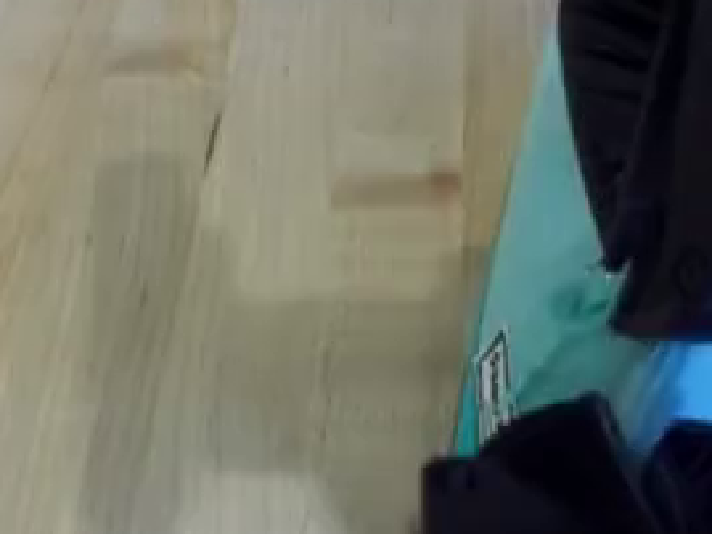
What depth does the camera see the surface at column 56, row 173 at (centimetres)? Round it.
It's 35cm away.

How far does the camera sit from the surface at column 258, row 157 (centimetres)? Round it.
It's about 35cm away.

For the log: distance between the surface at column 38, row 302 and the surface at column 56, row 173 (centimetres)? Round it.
About 6cm apart.

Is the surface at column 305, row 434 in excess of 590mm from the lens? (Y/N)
N.

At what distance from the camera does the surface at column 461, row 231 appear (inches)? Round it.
13in, roughly.

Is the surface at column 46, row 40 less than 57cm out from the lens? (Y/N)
Y.

